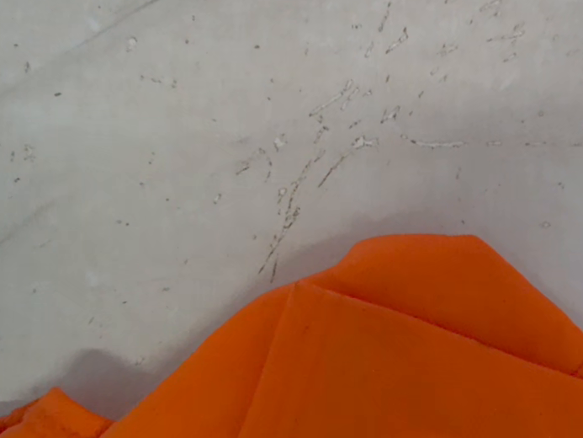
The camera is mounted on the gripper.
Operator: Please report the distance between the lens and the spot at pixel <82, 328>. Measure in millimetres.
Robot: 218
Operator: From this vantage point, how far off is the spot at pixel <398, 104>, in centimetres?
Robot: 20.8
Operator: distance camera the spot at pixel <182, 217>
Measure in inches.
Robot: 8.6
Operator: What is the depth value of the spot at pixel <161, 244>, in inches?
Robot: 8.6
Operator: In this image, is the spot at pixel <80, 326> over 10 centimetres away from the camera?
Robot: Yes
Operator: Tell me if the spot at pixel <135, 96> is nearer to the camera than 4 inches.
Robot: No
